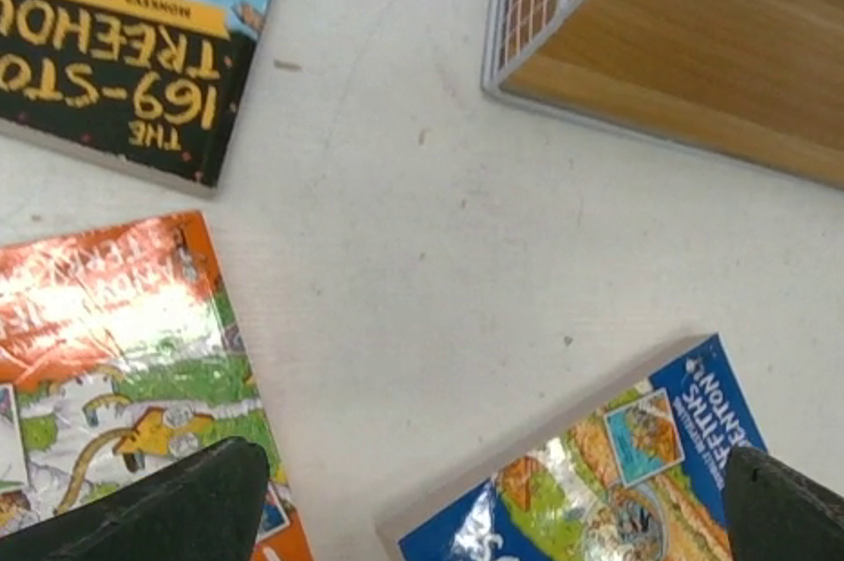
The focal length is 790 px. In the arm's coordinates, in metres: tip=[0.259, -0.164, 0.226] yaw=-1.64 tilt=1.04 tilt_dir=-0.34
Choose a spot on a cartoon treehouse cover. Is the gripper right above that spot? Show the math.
Cartoon treehouse cover: pixel (38, 364)
Spot straight below the gripper: (300, 448)
Gap right in the picture ≈ -0.099 m
Gap up in the picture ≈ 0.030 m
Picture right, in the arm's axes = (cos(yaw), sin(yaw)) = (cos(-1.64), sin(-1.64)) = (-0.069, -0.998)
Picture up, in the arm's axes = (-sin(yaw), cos(yaw)) = (0.998, -0.069)
Move = gap right · picture right + gap up · picture up = -0.099 · (-0.069, -0.998) + 0.030 · (0.998, -0.069) = (0.037, 0.097) m
Goal = tip + move = (0.259, -0.164) + (0.037, 0.097) = (0.296, -0.067) m
Length of the move = √(0.037² + 0.097²) = 0.104 m
Lined up (within 0.02 m)? 0.104 ≥ 0.02, so no
